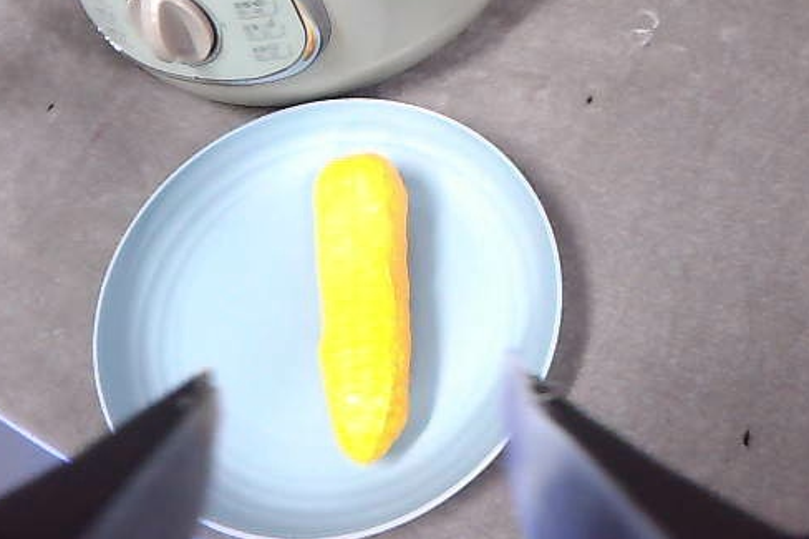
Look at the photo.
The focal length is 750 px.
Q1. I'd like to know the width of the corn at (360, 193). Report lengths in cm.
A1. 4 cm, roughly.

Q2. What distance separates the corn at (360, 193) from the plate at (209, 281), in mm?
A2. approx 89 mm

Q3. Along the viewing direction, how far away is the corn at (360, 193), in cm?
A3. About 31 cm from the camera.

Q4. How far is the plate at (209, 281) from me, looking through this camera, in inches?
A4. It's about 14 in away.

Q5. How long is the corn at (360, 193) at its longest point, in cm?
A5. 13 cm.

